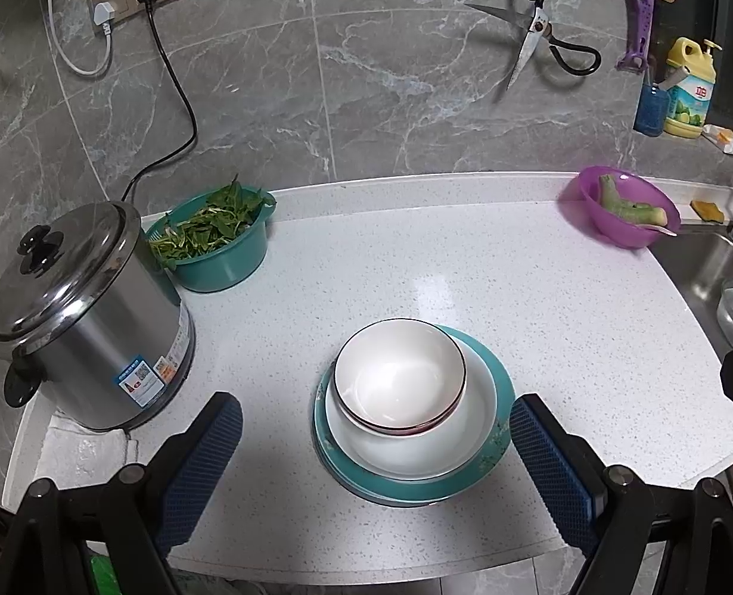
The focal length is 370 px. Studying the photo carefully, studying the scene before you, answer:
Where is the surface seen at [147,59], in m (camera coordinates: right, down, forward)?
(-0.334, -0.360, 0.389)

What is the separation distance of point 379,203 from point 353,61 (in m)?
0.255

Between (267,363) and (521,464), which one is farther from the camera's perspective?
(267,363)

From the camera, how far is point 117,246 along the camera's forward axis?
295mm

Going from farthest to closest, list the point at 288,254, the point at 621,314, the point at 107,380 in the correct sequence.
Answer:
1. the point at 288,254
2. the point at 621,314
3. the point at 107,380

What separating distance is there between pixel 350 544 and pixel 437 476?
10.7 cm

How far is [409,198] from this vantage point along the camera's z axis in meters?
0.620

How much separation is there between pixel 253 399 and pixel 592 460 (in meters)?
0.388

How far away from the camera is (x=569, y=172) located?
1.937 feet

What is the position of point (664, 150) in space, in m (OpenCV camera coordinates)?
(0.632, -0.314, 0.532)

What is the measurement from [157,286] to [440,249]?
403 mm

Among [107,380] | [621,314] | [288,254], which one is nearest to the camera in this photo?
[107,380]

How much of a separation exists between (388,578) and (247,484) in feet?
0.564

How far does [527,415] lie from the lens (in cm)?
9.5

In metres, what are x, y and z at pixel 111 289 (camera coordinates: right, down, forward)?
(-0.242, -0.008, 0.285)

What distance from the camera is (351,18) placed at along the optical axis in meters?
0.396

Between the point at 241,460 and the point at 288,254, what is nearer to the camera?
the point at 241,460

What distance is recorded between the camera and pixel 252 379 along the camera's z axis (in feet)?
1.377

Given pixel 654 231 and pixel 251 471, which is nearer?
pixel 251 471

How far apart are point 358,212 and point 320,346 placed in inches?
11.24

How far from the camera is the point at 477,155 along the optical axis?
1.875 ft

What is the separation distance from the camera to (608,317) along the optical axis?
1.420 feet

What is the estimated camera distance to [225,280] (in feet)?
1.679
